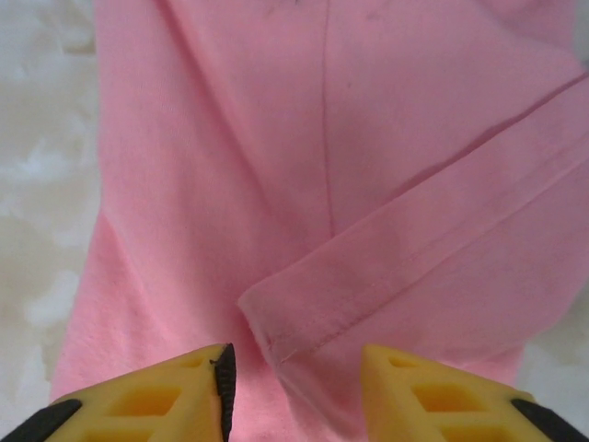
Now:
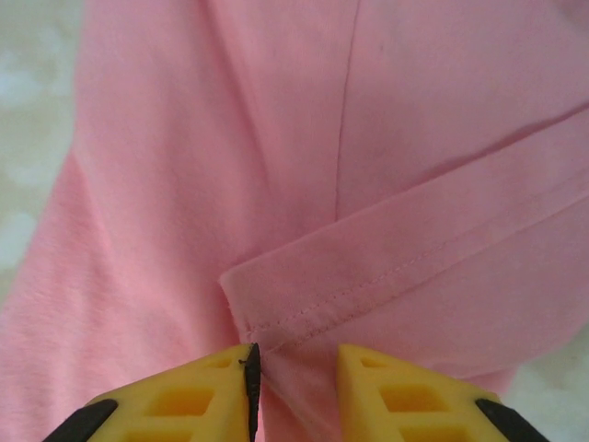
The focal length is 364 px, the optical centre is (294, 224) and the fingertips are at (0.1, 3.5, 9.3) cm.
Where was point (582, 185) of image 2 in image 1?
[549, 173]
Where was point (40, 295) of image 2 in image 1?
[90, 339]
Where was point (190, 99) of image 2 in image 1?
[193, 154]
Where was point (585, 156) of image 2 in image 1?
[548, 146]
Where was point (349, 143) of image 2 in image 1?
[334, 168]
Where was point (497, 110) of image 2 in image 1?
[460, 119]
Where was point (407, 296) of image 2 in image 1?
[404, 294]
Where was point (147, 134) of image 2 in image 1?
[162, 189]
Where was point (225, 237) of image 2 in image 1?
[239, 266]
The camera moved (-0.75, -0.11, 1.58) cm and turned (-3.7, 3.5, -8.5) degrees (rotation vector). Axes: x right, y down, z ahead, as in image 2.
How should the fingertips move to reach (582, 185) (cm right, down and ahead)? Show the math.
Same point in image 1: (549, 173)
Lens distortion: small
With the camera's turn undone = (549, 173) rotated by (3.7, -3.5, 8.5) degrees = (525, 187)
Disparity in x = 525 − 582 = -57 px
Pixels from centre = 525 − 294 = 231 px
Depth = (focal length × move right − pixels from centre × move ahead) / disparity = (364 × (-0.75) − 231 × 1.58) / (-57) = (-273 − 364.98) / (-57) = -637.98 / (-57) = 11.2 cm
Right of the camera = (x − centre x) × depth / focal length = (582 − 294) × 11.2 / 364 = 8.9 cm
Down from the camera = (y − centre y) × depth / focal length = (185 − 224) × 11.2 / 364 = -1.2 cm
From the fingertips = (right, down, depth) − fingertips = (8.9, -1.2, 11.2) − (0.1, 3.5, 9.3) = (8.8, -4.7, 1.9) cm
Would closing now pinch that exact spot? no
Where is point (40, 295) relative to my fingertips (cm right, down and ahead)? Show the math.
Same point in image 1: (90, 339)
Lens distortion: small
With the camera's turn undone = (90, 339) rotated by (3.7, -3.5, 8.5) degrees = (50, 284)
Disparity in y = 284 − 295 = -11 px
Pixels from centre = 284 − 224 = 60 px
Depth = (focal length × move down − pixels from centre × move ahead) / disparity = (364 × (-0.11) − 60 × 1.58) / (-11) = (-40.04 − 94.8) / (-11) = -134.84 / (-11) = 12.3 cm
Right of the camera = (x − centre x) × depth / focal length = (40 − 294) × 12.3 / 364 = -8.6 cm
Down from the camera = (y − centre y) × depth / focal length = (295 − 224) × 12.3 / 364 = 2.4 cm
From the fingertips = (right, down, depth) − fingertips = (-8.6, 2.4, 12.3) − (0.1, 3.5, 9.3) = (-8.7, -1.1, 3.0) cm
Would closing now pinch that exact spot? no
